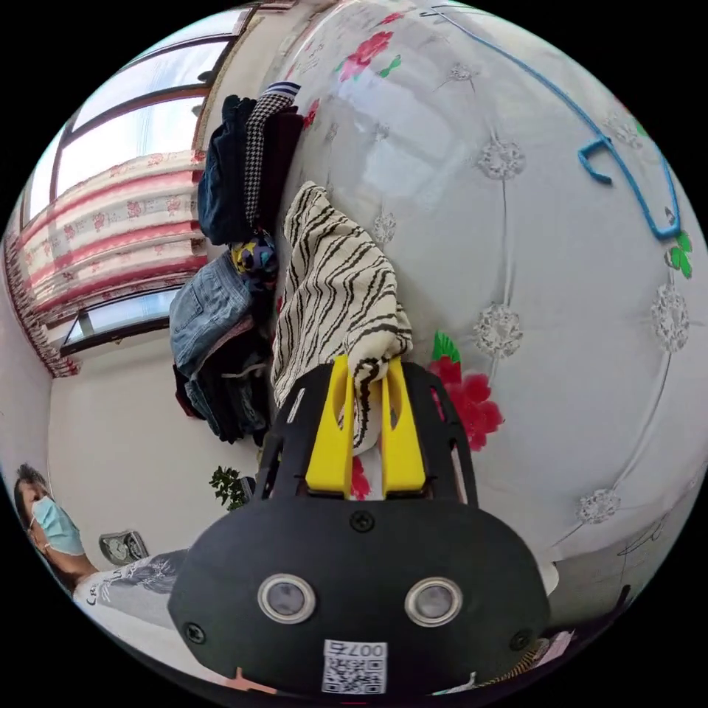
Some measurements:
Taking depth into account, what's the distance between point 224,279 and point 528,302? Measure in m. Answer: 0.638 m
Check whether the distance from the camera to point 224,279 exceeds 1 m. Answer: No
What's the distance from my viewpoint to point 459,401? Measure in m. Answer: 0.131 m
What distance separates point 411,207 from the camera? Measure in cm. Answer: 13.2 cm
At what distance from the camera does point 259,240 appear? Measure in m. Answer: 0.391 m
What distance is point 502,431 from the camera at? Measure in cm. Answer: 10.7 cm
